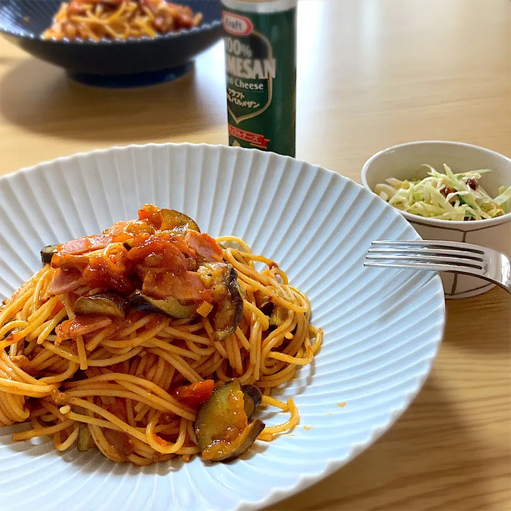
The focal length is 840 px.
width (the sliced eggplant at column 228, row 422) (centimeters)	3.2
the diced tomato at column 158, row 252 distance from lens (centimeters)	43.1
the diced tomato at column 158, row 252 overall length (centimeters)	2.9
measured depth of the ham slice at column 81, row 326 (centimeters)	42.9
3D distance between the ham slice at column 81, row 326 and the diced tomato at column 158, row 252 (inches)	2.1
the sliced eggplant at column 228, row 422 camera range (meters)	0.413
